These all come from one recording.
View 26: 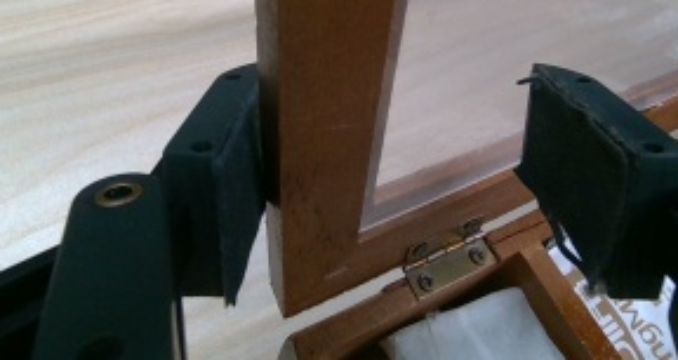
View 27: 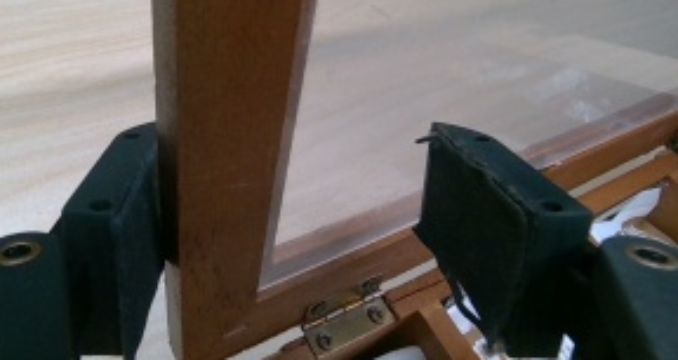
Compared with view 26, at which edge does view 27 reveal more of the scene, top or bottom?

top

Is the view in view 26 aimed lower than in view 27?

yes

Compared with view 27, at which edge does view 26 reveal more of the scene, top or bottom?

bottom

